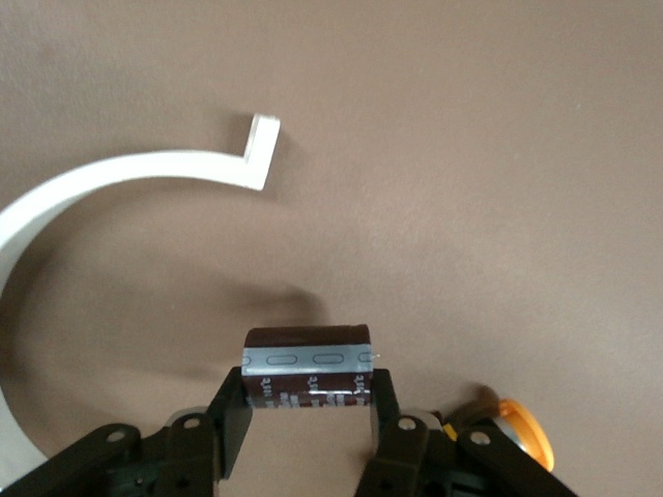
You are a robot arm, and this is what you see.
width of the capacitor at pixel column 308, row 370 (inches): 1.1
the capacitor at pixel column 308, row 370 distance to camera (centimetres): 13.8
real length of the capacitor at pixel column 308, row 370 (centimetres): 4.6
